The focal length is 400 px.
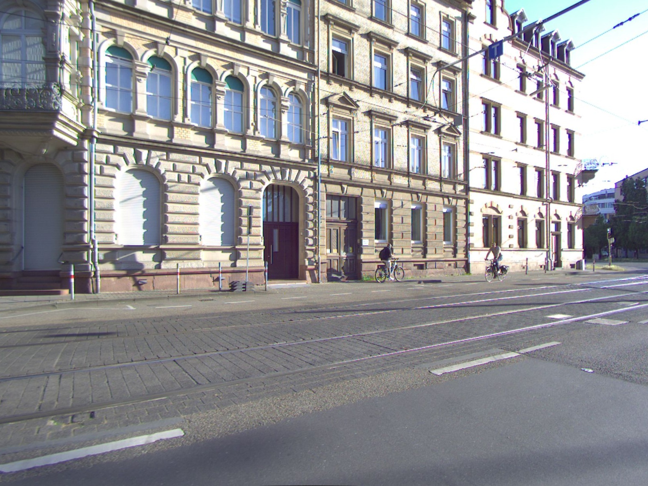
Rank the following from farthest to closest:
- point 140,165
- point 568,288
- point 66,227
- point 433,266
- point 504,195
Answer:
point 504,195 → point 433,266 → point 568,288 → point 140,165 → point 66,227

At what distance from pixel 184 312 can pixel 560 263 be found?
100ft

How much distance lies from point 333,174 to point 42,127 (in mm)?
11169

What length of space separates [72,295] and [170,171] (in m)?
5.08

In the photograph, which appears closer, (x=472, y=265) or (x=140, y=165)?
(x=140, y=165)

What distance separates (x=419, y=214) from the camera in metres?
22.3

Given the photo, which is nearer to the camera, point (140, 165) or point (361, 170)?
point (140, 165)

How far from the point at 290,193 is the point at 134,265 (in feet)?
24.7

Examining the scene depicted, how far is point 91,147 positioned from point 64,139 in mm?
795

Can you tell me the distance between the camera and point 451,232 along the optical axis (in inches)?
936

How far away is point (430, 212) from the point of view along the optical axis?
73.6 ft

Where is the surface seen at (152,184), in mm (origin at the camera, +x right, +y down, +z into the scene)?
(-6106, -2003, 13993)

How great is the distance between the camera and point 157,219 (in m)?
14.1

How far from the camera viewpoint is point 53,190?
12.7 meters

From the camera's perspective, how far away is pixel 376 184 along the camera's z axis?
20081 millimetres

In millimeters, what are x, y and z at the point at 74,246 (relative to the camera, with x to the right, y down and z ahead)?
(-7884, 115, 12366)

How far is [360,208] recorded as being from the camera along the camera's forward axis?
19432mm

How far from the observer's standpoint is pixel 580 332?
23.9ft

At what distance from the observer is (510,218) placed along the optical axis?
89.6ft

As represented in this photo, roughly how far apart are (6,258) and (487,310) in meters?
14.0

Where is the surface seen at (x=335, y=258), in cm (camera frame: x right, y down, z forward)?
(55, 69, 1888)

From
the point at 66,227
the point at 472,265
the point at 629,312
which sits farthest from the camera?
the point at 472,265

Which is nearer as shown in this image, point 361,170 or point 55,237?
point 55,237
